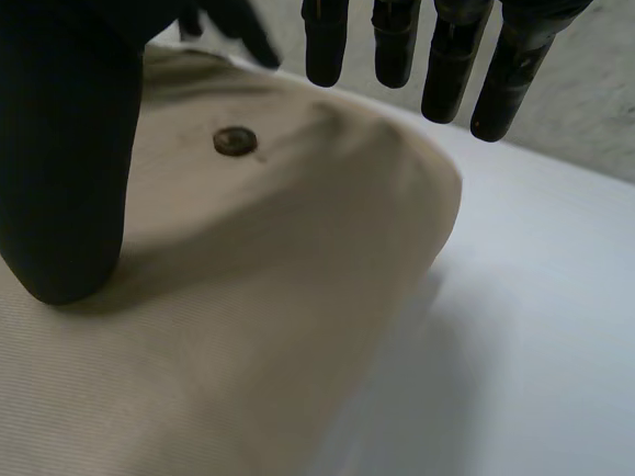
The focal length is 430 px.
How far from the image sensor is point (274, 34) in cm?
74.7

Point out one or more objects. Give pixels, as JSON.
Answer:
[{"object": "small dark button", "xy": [235, 143]}]

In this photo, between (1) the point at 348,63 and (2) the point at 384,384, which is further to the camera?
(1) the point at 348,63

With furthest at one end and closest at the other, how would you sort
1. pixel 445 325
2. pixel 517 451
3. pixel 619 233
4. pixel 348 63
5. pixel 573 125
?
pixel 348 63, pixel 573 125, pixel 619 233, pixel 445 325, pixel 517 451

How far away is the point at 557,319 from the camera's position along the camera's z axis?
34.2 centimetres

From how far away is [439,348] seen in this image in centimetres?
31.6

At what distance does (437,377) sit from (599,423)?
0.105 meters

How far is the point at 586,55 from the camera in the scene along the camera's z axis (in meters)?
0.502

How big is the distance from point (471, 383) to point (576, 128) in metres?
0.394

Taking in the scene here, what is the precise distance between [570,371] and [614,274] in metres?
0.127

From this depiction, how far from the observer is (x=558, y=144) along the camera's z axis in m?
0.549

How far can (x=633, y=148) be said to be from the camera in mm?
506

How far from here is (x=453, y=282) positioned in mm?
364

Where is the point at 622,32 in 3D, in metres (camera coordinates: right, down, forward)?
(0.335, -0.226, 0.477)

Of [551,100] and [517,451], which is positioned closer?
[517,451]

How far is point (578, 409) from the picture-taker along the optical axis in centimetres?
28.8

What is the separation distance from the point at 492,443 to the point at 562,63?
18.04 inches

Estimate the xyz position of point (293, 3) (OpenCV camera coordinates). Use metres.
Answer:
(-0.040, -0.386, 0.707)
